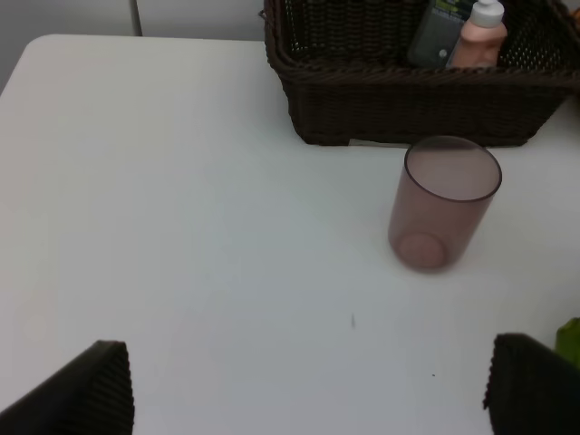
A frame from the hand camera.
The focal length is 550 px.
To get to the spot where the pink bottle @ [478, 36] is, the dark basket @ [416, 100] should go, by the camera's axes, 5.7 centimeters right, 5.8 centimeters up and 1.1 centimeters forward.
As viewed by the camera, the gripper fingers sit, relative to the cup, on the left.
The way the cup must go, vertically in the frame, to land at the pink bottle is up.
